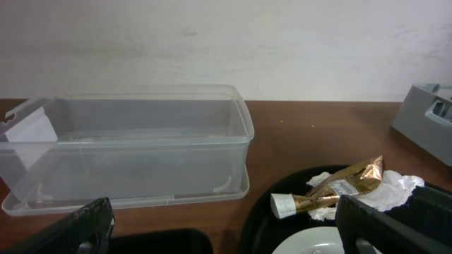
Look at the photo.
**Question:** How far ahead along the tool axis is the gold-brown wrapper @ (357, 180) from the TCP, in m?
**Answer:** Around 0.168m to go.

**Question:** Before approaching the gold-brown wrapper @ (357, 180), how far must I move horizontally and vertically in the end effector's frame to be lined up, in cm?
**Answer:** The gripper should go 17.2cm right and 12.1cm down.

